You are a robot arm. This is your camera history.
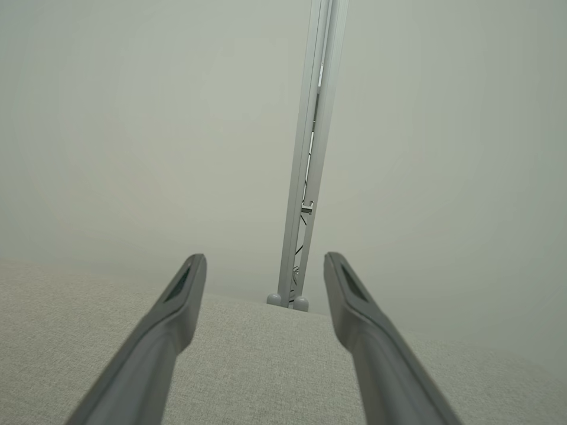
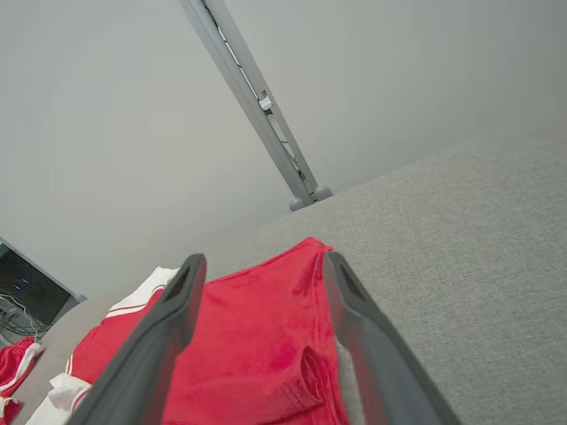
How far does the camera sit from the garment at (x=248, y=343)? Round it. 26 centimeters.
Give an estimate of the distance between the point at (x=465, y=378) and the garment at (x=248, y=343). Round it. 17 centimeters.
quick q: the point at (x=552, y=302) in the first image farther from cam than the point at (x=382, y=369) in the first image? Yes.
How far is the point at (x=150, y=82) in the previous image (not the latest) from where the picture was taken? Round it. 68 centimeters.
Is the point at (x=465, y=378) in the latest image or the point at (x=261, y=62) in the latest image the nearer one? The point at (x=465, y=378) in the latest image.
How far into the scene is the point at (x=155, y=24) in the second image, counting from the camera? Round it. 56 centimeters.
